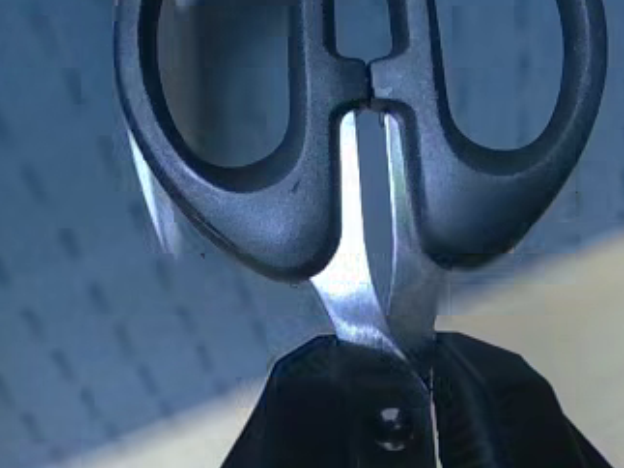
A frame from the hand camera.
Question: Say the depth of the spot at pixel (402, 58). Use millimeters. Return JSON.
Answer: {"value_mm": 91}

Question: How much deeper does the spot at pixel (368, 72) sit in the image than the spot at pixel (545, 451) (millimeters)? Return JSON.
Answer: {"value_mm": 21}

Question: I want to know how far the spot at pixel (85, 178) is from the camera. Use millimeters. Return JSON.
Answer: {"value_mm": 246}

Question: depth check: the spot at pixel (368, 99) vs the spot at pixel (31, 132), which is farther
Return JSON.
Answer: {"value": "spot at pixel (31, 132)"}

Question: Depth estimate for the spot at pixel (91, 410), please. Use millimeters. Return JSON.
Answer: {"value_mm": 309}

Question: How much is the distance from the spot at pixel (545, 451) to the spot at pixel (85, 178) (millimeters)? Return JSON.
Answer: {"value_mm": 203}

